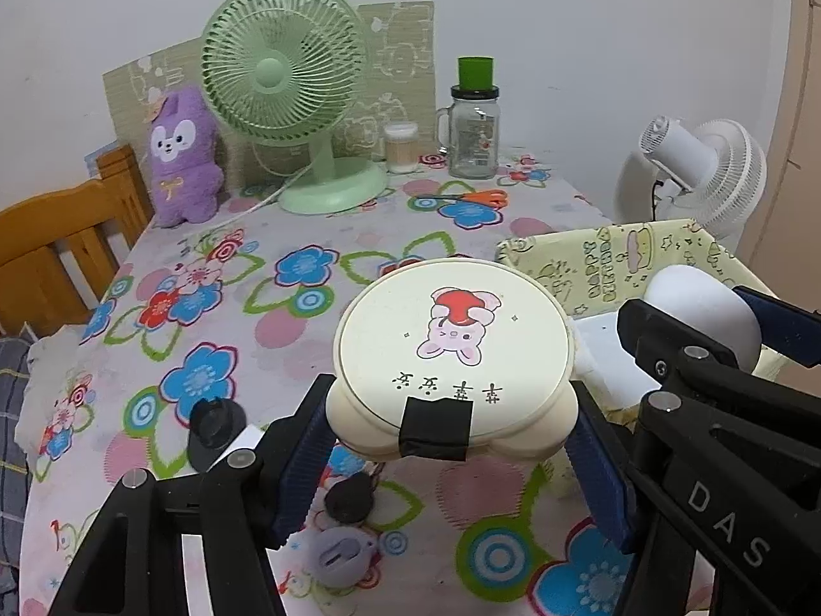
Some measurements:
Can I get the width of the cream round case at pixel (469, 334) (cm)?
roughly 7.0 cm
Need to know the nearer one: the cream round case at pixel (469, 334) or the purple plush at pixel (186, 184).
the cream round case
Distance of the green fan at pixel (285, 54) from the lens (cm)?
roughly 35.1 cm
